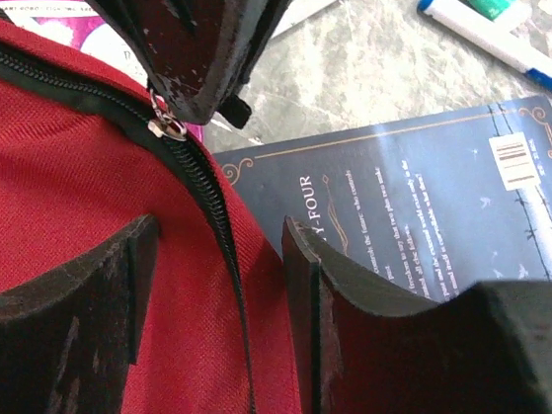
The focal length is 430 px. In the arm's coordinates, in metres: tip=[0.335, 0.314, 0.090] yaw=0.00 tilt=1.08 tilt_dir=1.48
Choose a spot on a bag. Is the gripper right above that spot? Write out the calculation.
Bag: pixel (5, 162)
Where the gripper would land: (219, 228)
Error right in the picture ≈ -0.077 m
Error up in the picture ≈ 0.023 m
Picture right, in the arm's axes = (cos(yaw), sin(yaw)) = (cos(0.00), sin(0.00)) = (1.000, 0.000)
Picture up, in the arm's axes = (-sin(yaw), cos(yaw)) = (0.000, 1.000)
Move = error right × picture right + error up × picture up = -0.077 × (1.000, 0.000) + 0.023 × (0.000, 1.000) = (-0.077, 0.023) m
New position = tip + move = (0.335, 0.314) + (-0.077, 0.023) = (0.258, 0.337) m
Distance to move = √((-0.077)² + 0.023²) = 0.080 m
Lined up (within 0.02 m)? 0.080 ≥ 0.02, so no
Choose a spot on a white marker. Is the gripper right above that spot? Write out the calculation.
White marker: pixel (438, 4)
Where the gripper would land: (219, 228)
Error right in the picture ≈ 0.143 m
Error up in the picture ≈ 0.144 m
Picture right, in the arm's axes = (cos(yaw), sin(yaw)) = (cos(0.00), sin(0.00)) = (1.000, 0.000)
Picture up, in the arm's axes = (-sin(yaw), cos(yaw)) = (0.000, 1.000)
Move = error right × picture right + error up × picture up = 0.143 × (1.000, 0.000) + 0.144 × (0.000, 1.000) = (0.143, 0.144) m
New position = tip + move = (0.335, 0.314) + (0.143, 0.144) = (0.478, 0.458) m
Distance to move = √(0.143² + 0.144²) = 0.203 m
Lined up (within 0.02 m)? 0.203 ≥ 0.02, so no
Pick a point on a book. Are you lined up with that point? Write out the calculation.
Book: pixel (444, 197)
Where the gripper would land: (219, 228)
Error right in the picture ≈ 0.132 m
Error up in the picture ≈ 0.023 m
Picture right, in the arm's axes = (cos(yaw), sin(yaw)) = (cos(0.00), sin(0.00)) = (1.000, 0.000)
Picture up, in the arm's axes = (-sin(yaw), cos(yaw)) = (0.000, 1.000)
Move = error right × picture right + error up × picture up = 0.132 × (1.000, 0.000) + 0.023 × (0.000, 1.000) = (0.132, 0.023) m
New position = tip + move = (0.335, 0.314) + (0.132, 0.023) = (0.467, 0.337) m
Distance to move = √(0.132² + 0.023²) = 0.134 m
Lined up (within 0.02 m)? 0.134 ≥ 0.02, so no
